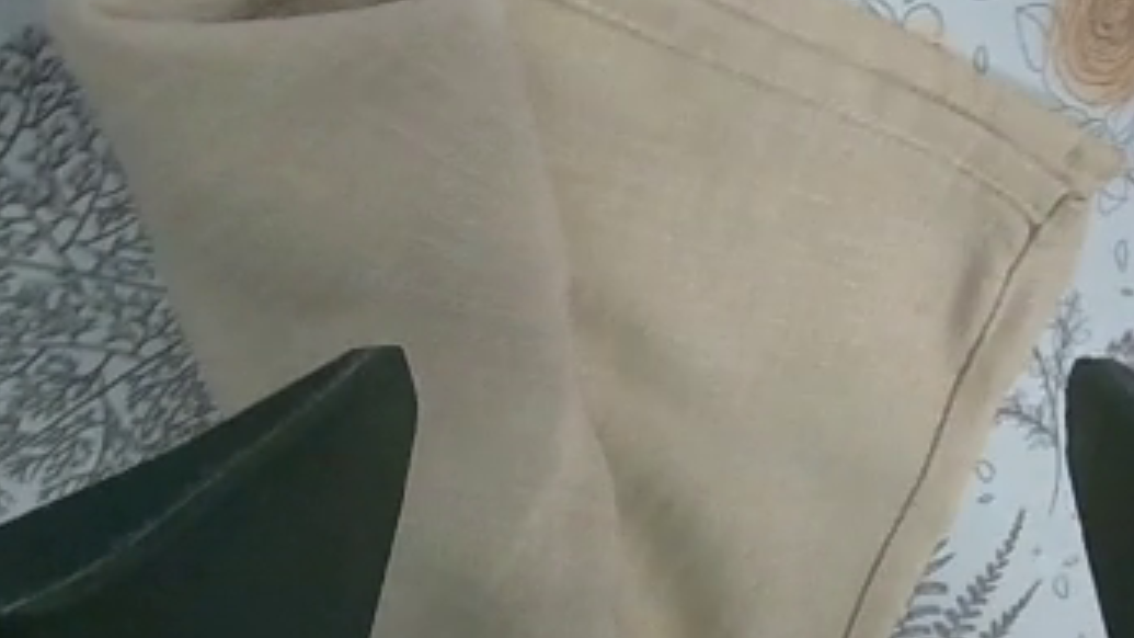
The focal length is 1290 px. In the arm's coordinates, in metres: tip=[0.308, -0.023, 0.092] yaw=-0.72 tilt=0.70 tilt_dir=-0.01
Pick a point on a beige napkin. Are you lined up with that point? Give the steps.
Beige napkin: at (718, 251)
Where the gripper would land if lowered straight down: (543, 218)
Offset right in the picture ~ 0.042 m
Offset up in the picture ~ -0.025 m
Picture right, in the arm's axes = (cos(yaw), sin(yaw)) = (cos(-0.72), sin(-0.72)) = (0.752, -0.659)
Picture up, in the arm's axes = (-sin(yaw), cos(yaw)) = (0.659, 0.752)
Move = offset right * picture right + offset up * picture up = 0.042 * (0.752, -0.659) + (-0.025) * (0.659, 0.752) = (0.015, -0.046) m
Target = tip + move = (0.308, -0.023) + (0.015, -0.046) = (0.323, -0.069) m
Length of the move = sqrt(0.015**2 + (-0.046)**2) = 0.048 m
Lined up (within 0.02 m)? 0.048 >= 0.02, so no
